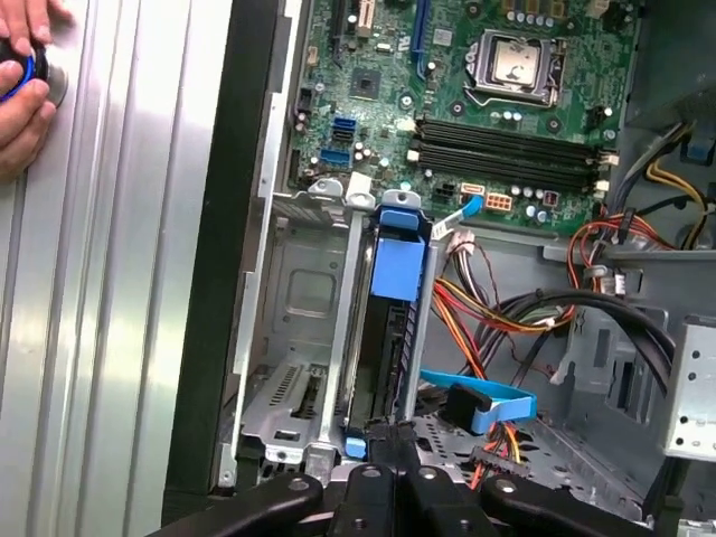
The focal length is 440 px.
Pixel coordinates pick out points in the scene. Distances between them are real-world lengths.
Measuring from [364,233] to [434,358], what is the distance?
0.182 metres

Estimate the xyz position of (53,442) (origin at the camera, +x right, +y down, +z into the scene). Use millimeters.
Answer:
(-249, 138, 358)

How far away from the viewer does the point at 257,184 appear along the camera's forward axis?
184 mm

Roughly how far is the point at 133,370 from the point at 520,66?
38.4cm

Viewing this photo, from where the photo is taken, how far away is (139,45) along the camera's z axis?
1.138 ft

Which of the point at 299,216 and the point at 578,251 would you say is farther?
the point at 578,251

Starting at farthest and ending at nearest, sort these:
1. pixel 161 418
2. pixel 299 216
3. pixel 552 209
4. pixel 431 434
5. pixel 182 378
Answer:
pixel 161 418, pixel 552 209, pixel 299 216, pixel 431 434, pixel 182 378

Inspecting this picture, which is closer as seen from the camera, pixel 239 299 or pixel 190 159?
pixel 239 299

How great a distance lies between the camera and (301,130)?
32.6cm

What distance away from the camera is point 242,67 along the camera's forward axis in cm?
17.8

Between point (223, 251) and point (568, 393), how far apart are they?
30.3cm

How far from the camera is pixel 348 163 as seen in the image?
32.9cm

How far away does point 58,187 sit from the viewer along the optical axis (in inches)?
13.81

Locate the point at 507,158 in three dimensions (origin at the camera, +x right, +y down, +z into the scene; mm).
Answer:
(112, -87, 332)

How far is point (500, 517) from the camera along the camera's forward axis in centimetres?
10.4

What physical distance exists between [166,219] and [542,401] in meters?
0.337

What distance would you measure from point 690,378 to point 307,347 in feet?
0.810

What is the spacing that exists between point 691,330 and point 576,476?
0.113 meters

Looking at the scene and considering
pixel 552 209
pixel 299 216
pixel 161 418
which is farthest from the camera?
pixel 161 418

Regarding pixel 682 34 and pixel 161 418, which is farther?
pixel 161 418

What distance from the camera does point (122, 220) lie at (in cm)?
35.3

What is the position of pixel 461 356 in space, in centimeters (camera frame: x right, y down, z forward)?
(8.2, 6.5, 35.2)

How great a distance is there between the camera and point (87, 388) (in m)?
0.357
